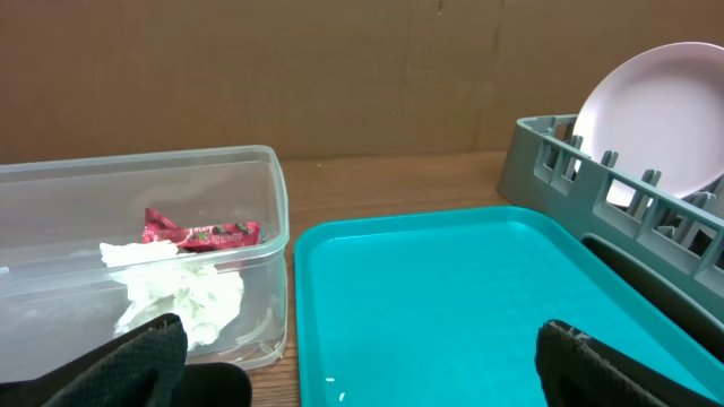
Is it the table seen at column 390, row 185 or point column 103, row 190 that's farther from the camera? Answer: the table seen at column 390, row 185
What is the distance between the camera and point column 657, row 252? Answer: 31.9 cm
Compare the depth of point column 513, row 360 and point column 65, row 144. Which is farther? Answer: point column 65, row 144
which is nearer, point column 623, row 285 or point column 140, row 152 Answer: point column 623, row 285
